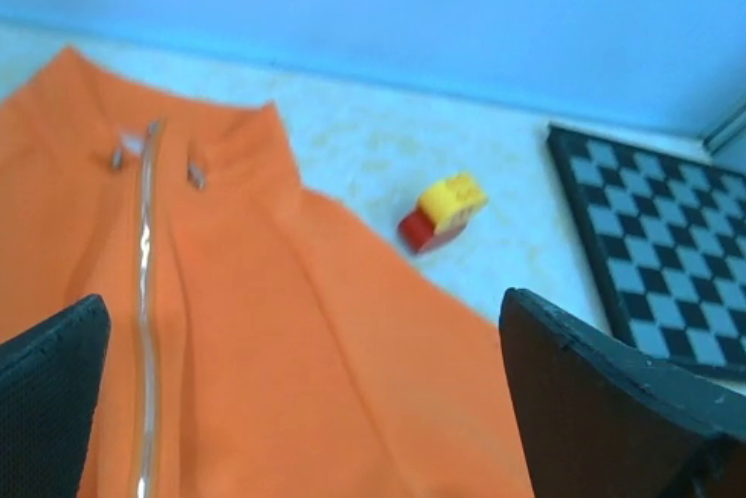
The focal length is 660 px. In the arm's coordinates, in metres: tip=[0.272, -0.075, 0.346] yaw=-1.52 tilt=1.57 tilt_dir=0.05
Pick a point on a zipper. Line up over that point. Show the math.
Zipper: pixel (142, 312)
Spot straight below the gripper: below the image
Offset right in the image: about -0.027 m
Offset up in the image: about 0.166 m
Image right, in the arm's axes = (cos(yaw), sin(yaw)) = (cos(-1.52), sin(-1.52)) = (0.051, -0.999)
Image up, in the arm's axes = (-sin(yaw), cos(yaw)) = (0.999, 0.051)
Move = offset right * image right + offset up * image up = -0.027 * (0.051, -0.999) + 0.166 * (0.999, 0.051) = (0.164, 0.035) m
New position = tip + move = (0.272, -0.075) + (0.164, 0.035) = (0.436, -0.040) m
Length of the move = sqrt(0.164^2 + 0.035^2) = 0.168 m
Lined up to begin with (within 0.02 m)? 0.168 >= 0.02, so no
